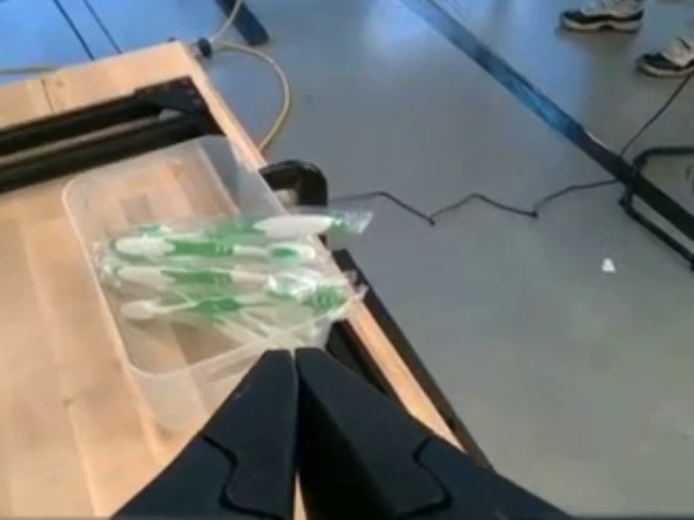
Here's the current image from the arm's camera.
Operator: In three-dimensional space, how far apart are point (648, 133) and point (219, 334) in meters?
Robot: 2.0
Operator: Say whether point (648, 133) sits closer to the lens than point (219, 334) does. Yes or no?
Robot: No.
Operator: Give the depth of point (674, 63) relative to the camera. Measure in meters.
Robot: 2.4
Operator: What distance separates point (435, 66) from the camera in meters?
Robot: 2.4
